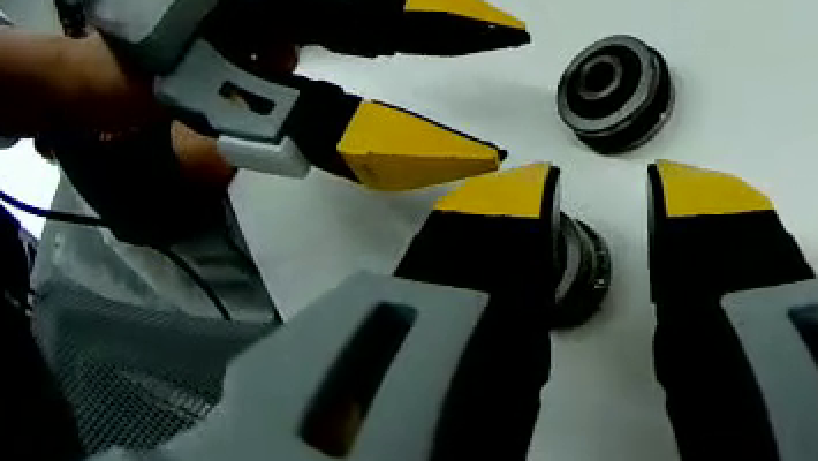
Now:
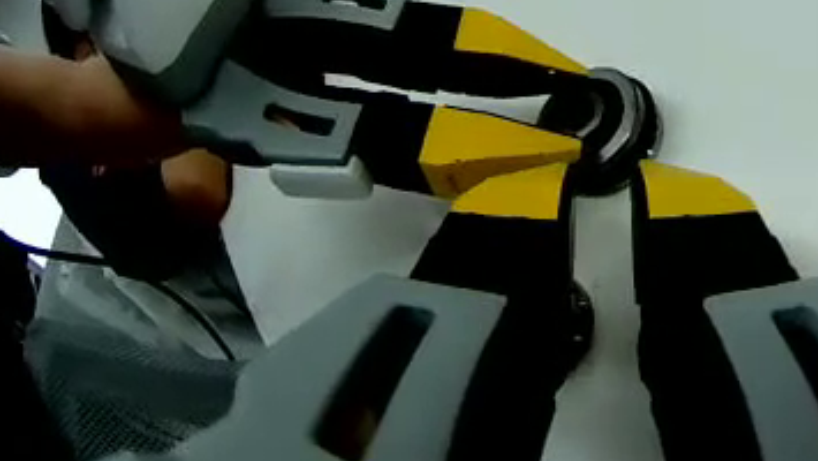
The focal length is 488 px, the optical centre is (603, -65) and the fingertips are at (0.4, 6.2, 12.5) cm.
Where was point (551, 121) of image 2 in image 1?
[572, 83]
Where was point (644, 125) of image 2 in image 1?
[659, 89]
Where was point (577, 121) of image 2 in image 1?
[597, 83]
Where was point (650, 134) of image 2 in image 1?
[665, 97]
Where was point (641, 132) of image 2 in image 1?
[656, 95]
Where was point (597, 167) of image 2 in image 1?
[612, 127]
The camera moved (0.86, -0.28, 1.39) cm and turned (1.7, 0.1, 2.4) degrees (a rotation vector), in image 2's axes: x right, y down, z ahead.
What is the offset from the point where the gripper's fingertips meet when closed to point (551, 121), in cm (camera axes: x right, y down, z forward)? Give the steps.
Same point in image 1: (572, 83)
Lens distortion: too large to triangulate
Depth by eye ≈ 15.5 cm
Right of the camera ≈ -1.7 cm
Down from the camera ≈ 6.2 cm
From the fingertips = (right, down, depth) − fingertips = (-1.7, 6.2, 15.5) − (0.4, 6.2, 12.5) = (-2.1, 0.0, 3.0) cm
Would the fingertips close on that exact spot? no
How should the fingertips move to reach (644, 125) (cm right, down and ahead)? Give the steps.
Same point in image 1: (659, 89)
Lens distortion: too large to triangulate
Depth by eye ≈ 14.5 cm
Right of the camera ≈ 1.3 cm
Down from the camera ≈ 6.0 cm
From the fingertips = (right, down, depth) − fingertips = (1.3, 6.0, 14.5) − (0.4, 6.2, 12.5) = (0.9, -0.2, 2.0) cm
Would the fingertips close on that exact spot? no
